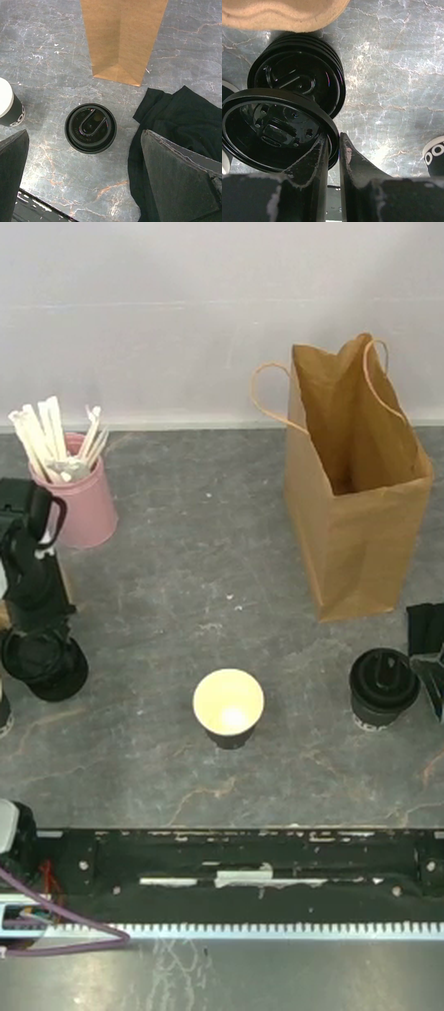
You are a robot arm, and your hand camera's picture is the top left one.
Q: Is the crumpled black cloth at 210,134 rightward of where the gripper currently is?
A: Yes.
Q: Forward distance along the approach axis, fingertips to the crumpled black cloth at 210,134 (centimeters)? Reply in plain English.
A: The forward distance from the fingertips along the gripper's pointing direction to the crumpled black cloth at 210,134 is 11.5 cm.
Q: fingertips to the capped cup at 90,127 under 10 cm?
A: No.
